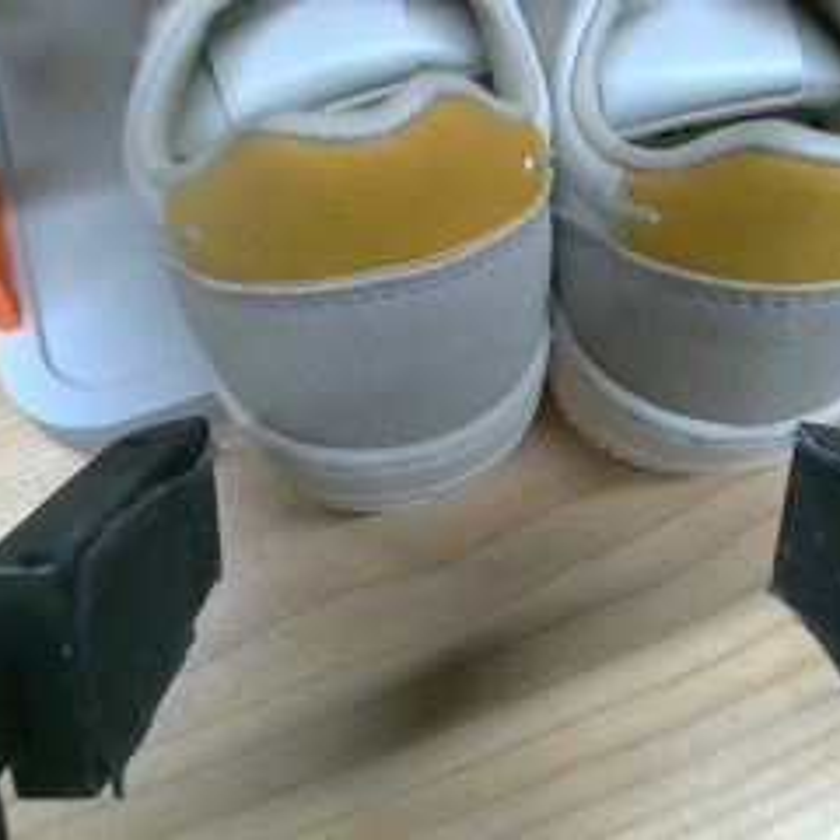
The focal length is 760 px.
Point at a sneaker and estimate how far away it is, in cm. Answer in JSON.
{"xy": [337, 124], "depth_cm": 8.5}
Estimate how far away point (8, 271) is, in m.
0.163
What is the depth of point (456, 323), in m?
0.106
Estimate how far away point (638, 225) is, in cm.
10.2
